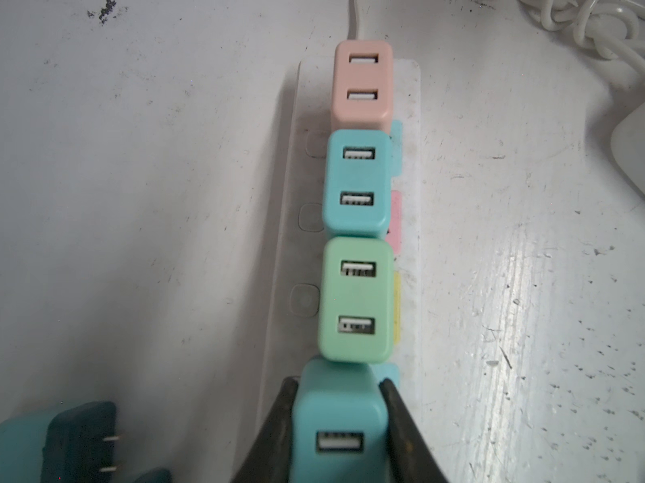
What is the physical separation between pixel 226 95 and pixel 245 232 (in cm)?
10.4

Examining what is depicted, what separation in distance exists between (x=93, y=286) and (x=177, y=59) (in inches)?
6.70

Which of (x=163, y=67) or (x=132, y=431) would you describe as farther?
(x=163, y=67)

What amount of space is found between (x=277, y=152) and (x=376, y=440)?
6.70 inches

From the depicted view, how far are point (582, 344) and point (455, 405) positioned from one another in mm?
81

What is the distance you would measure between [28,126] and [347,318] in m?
0.286

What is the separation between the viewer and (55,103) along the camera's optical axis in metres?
0.222

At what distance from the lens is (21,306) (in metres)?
0.187

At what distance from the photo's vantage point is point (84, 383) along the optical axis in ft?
0.565

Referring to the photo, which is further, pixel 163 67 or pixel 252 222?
pixel 163 67

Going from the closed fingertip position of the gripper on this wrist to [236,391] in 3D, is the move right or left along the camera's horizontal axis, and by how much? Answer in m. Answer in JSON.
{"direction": "left", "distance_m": 0.054}

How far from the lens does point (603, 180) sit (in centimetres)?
16.8

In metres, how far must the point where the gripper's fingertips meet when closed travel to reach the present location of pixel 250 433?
0.092

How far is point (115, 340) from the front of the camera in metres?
0.176

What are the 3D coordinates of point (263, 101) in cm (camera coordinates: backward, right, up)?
(-20.5, -4.4, 9.9)

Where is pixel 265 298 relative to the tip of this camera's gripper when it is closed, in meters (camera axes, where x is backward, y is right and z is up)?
(-0.078, -0.040, 0.016)

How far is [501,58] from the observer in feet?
0.638

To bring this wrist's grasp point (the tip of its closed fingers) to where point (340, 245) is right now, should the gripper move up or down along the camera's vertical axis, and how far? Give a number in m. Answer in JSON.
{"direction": "up", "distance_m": 0.048}

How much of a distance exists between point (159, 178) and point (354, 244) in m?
0.169

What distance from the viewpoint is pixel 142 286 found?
0.599 ft

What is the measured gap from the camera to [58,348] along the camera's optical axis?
0.179 metres

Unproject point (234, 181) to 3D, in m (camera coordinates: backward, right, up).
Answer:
(-0.193, -0.061, 0.039)

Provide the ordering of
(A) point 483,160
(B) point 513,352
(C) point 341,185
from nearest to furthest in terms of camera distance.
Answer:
(C) point 341,185 < (B) point 513,352 < (A) point 483,160

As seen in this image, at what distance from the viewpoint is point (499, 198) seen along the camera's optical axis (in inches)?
6.78

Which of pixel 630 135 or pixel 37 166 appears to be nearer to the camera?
pixel 630 135

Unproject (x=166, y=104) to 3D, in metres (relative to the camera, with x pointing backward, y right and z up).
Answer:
(-0.212, -0.118, 0.098)

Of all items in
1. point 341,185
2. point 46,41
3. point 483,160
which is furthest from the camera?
point 46,41
